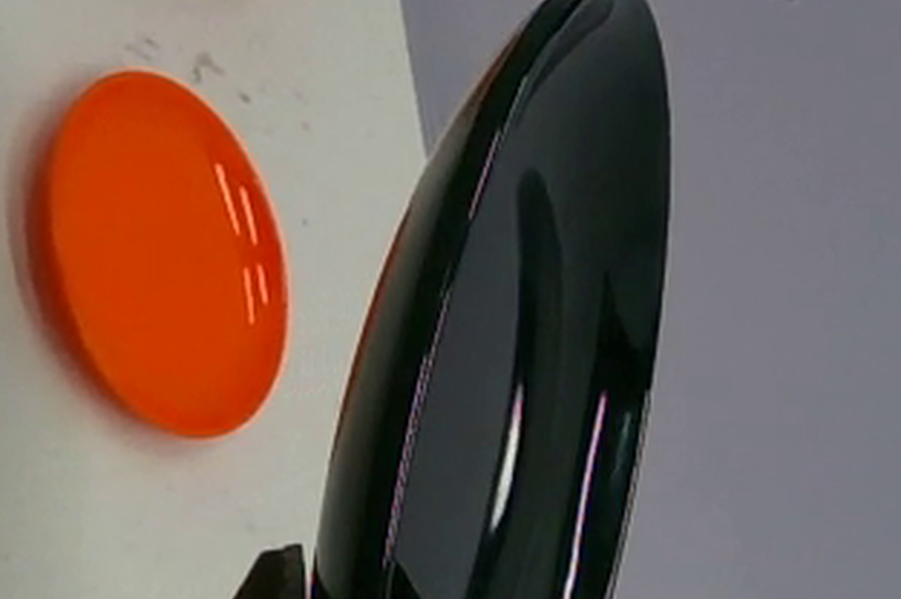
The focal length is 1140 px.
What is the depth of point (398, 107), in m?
0.71
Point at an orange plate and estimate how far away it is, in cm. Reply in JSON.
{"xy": [154, 234], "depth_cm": 46.0}
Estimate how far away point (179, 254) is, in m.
0.47
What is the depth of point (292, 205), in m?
0.58
